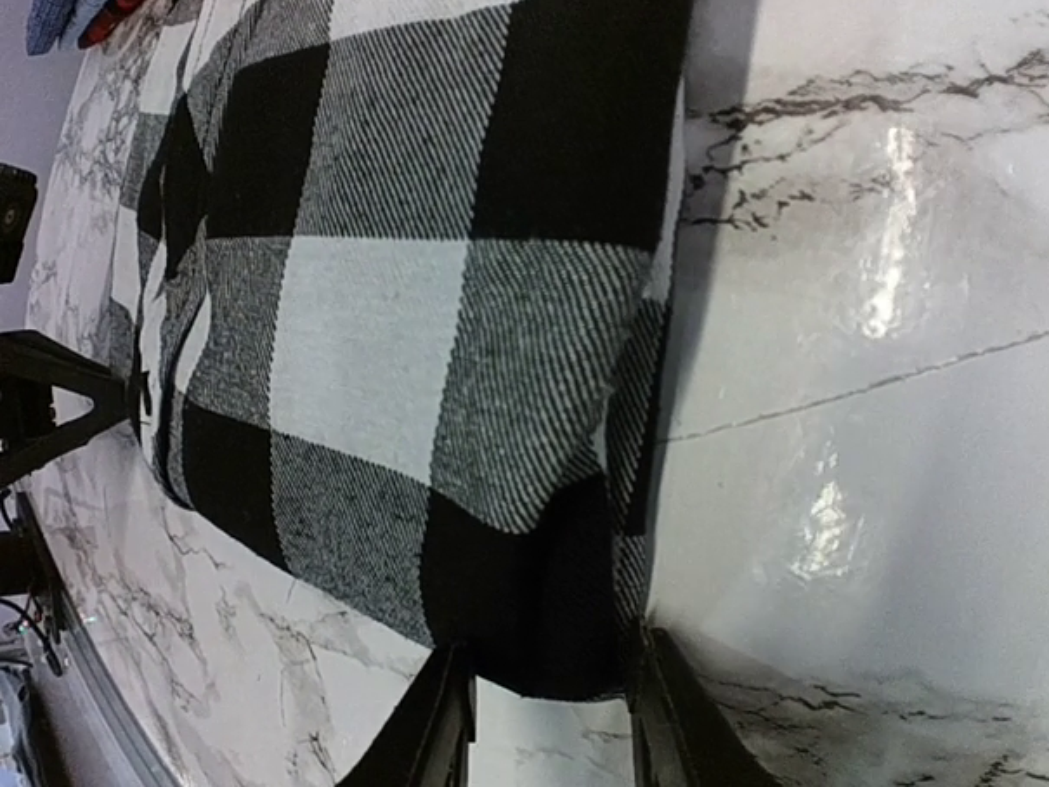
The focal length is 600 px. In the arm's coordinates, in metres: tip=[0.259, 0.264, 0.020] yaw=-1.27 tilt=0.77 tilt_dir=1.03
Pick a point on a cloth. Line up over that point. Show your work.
Cloth: pixel (403, 189)
Going straight down, the gripper lands at: (546, 668)
Gap right in the image ≈ -0.014 m
Gap up in the image ≈ 0.080 m
Image right, in the arm's axes = (cos(yaw), sin(yaw)) = (cos(-1.27), sin(-1.27)) = (0.296, -0.955)
Image up, in the arm's axes = (-sin(yaw), cos(yaw)) = (0.955, 0.296)
Move = gap right · image right + gap up · image up = -0.014 · (0.296, -0.955) + 0.080 · (0.955, 0.296) = (0.072, 0.037) m
Target = tip + move = (0.259, 0.264) + (0.072, 0.037) = (0.331, 0.301) m
Distance to move = √(0.072² + 0.037²) = 0.081 m
Already lined up (within 0.02 m)? 0.081 ≥ 0.02, so no
